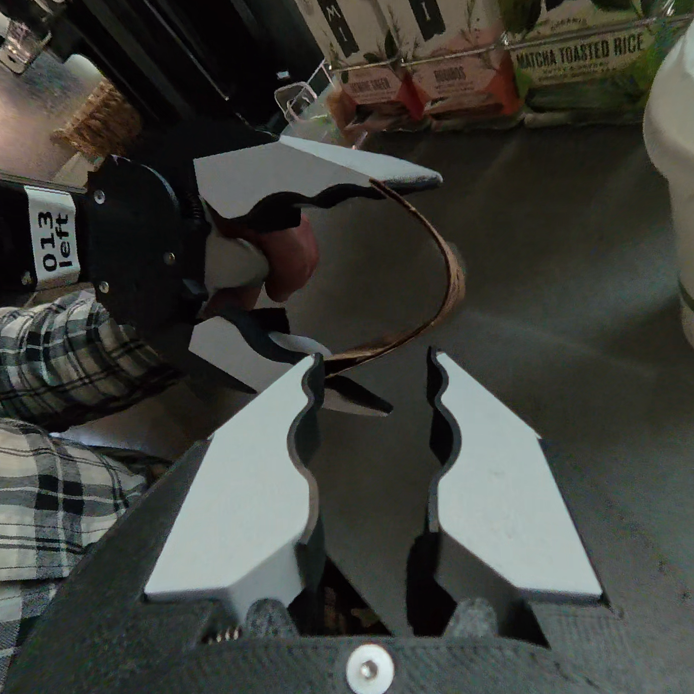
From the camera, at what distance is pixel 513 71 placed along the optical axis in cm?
29.0

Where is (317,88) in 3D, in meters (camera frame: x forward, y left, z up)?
(0.580, 0.033, 0.334)

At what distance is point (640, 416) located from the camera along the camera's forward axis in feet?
0.541

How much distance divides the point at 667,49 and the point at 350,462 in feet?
0.900

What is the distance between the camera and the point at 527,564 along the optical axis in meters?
0.060

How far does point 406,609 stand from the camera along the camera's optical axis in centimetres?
17.5

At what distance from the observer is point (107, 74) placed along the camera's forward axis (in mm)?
1024

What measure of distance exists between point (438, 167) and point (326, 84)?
1.055ft

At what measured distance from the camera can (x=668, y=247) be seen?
0.200 metres

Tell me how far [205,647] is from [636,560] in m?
0.068

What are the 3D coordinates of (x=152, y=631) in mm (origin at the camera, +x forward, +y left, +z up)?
(54, 27, -41)

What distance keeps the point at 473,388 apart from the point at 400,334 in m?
0.165

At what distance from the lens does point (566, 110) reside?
0.902 feet

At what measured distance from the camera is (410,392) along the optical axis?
0.244 meters

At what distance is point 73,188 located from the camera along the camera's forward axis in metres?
0.207

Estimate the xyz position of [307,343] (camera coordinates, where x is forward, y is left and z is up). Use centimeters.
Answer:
(22.2, 1.9, 0.0)

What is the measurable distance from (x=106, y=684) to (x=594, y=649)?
2.56 inches
